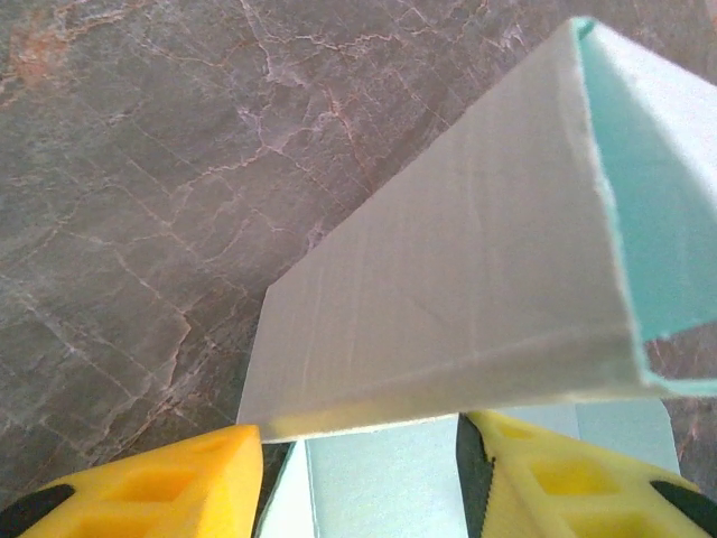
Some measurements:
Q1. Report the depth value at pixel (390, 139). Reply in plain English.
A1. Maybe 167 millimeters.

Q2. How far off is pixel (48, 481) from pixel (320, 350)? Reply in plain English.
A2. Best guess: 68 millimeters.

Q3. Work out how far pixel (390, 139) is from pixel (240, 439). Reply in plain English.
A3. Just about 123 millimeters.

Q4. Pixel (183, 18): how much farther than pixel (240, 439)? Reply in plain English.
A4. Pixel (183, 18) is farther by 48 millimeters.

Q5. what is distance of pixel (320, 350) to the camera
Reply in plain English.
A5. Roughly 87 millimeters.

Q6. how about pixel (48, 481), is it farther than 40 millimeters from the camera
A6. yes

